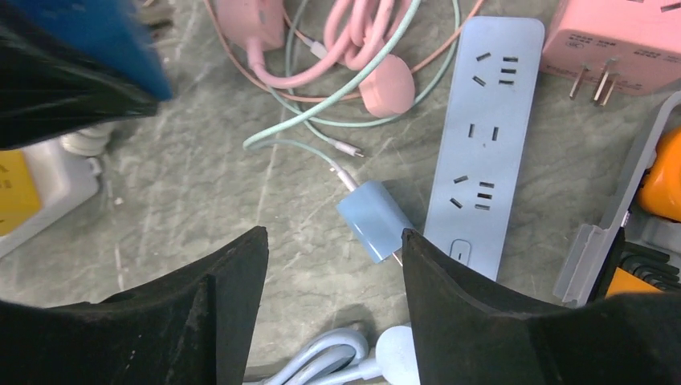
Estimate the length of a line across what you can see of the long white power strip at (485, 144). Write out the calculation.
True span ≈ 4.3 cm
Edges: (442, 136), (522, 151)
Span in pixels = √((522 - 442)² + (151 - 136)²) = 81 px
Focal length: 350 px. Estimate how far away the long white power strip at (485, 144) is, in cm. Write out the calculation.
Distance = focal length · true span / span in pixels = 350 · 4.3 / 81 = 18.6 cm
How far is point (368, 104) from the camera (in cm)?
21.3
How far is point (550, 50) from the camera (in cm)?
18.0
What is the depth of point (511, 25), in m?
0.190
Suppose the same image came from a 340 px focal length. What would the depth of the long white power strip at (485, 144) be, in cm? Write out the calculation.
Distance = focal length · true span / span in pixels = 340 · 4.3 / 81 = 18.0 cm
